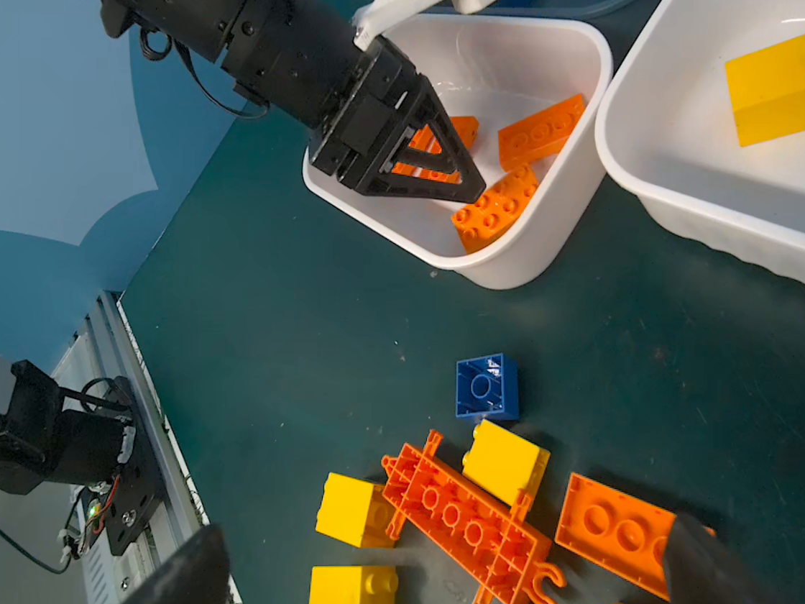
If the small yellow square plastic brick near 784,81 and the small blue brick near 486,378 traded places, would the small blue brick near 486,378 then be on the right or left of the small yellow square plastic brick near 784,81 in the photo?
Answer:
right
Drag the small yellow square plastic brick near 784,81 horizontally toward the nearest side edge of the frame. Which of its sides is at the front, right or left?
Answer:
right
